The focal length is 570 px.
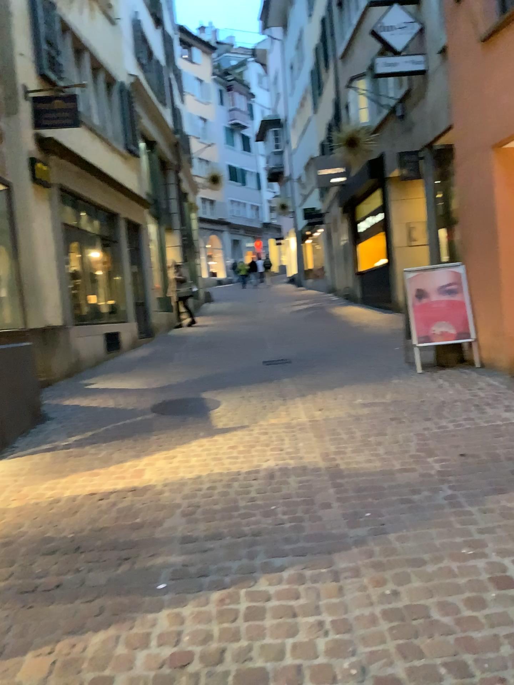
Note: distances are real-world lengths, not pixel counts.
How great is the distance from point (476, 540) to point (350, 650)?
3.11ft

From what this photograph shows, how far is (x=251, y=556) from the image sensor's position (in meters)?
2.63

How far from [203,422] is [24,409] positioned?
60.1 inches

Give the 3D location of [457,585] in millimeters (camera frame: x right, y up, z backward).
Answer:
(804, -1000, -2262)

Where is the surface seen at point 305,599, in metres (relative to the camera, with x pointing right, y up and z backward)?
(0.20, -1.05, -2.26)

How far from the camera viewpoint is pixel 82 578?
255 centimetres

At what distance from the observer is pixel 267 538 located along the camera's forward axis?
110 inches

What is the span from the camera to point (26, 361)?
4883 mm

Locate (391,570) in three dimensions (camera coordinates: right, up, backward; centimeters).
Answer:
(58, -100, -243)

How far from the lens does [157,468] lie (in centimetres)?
388

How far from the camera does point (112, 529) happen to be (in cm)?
300

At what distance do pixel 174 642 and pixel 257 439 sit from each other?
7.85 feet

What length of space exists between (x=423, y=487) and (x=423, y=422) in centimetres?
123

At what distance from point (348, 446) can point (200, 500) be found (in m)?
1.24

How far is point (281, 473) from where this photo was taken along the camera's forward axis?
3.64 meters

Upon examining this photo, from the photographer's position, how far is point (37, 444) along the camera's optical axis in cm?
451

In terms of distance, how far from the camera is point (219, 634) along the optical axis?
2092 millimetres
